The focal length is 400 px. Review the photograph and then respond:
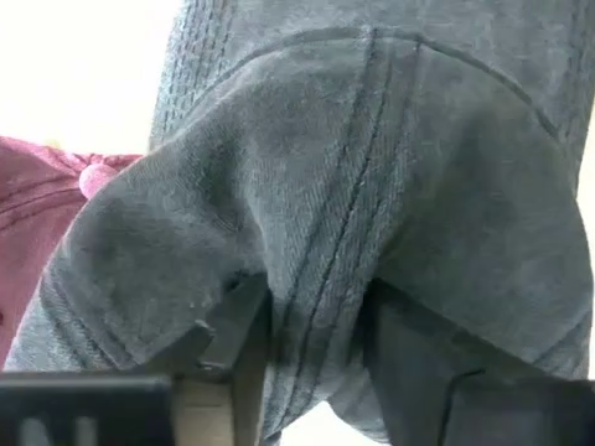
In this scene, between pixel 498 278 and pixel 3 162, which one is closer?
pixel 498 278

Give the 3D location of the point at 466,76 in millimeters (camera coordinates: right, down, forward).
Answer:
(42, -36, 100)

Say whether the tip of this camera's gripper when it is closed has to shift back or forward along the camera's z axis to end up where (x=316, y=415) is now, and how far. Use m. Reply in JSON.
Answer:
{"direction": "forward", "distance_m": 0.068}

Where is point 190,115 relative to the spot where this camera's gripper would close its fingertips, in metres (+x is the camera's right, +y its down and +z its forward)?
(-0.038, -0.051, 0.004)

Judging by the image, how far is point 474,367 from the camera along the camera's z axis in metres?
0.061

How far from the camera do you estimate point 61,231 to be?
0.522 feet

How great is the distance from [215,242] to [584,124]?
109 mm

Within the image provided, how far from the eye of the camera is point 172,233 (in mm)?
99

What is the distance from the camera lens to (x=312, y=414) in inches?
7.00

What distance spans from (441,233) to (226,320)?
0.057 m

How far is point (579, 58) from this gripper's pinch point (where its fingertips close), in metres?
0.098

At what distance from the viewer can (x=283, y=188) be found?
0.295ft

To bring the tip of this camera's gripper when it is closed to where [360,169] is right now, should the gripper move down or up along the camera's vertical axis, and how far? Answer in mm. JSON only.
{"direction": "up", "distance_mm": 32}

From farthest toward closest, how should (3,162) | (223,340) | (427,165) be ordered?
(3,162), (427,165), (223,340)

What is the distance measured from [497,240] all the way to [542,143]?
28 millimetres

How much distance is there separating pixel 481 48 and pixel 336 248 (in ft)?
0.220

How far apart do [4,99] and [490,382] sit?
7.99 inches

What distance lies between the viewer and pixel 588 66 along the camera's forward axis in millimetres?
116

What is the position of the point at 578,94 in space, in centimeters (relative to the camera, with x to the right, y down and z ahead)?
(7.9, -3.6, 11.5)

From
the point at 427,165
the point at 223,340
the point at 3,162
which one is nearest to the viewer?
the point at 223,340

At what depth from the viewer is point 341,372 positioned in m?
0.094

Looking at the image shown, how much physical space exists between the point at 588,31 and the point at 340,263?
0.330ft

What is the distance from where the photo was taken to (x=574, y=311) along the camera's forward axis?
103 mm

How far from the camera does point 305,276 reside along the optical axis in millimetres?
87

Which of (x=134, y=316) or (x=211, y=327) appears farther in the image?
(x=134, y=316)

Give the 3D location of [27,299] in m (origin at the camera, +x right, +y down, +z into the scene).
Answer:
(-0.104, 0.029, 0.151)

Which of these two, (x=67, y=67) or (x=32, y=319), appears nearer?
(x=32, y=319)
